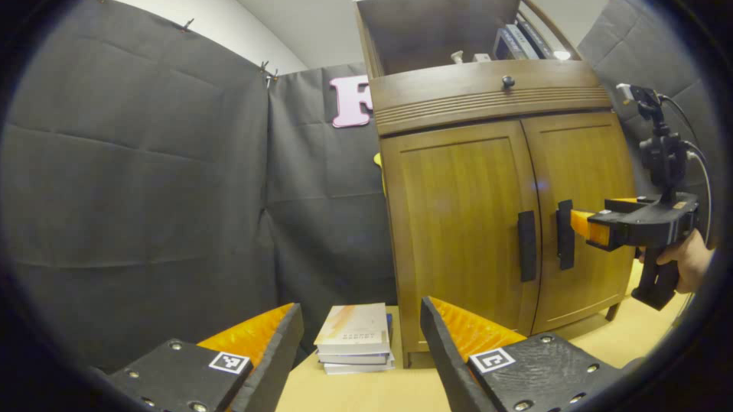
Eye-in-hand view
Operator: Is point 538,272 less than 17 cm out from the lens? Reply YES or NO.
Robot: NO
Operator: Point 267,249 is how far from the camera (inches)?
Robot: Maybe 42.0 in.
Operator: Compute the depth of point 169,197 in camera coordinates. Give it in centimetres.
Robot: About 68.6 cm.
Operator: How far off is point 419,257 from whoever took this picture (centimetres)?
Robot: About 47.2 cm from the camera.
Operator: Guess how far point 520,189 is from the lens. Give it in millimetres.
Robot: About 427 mm.
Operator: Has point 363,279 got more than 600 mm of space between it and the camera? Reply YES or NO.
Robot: YES
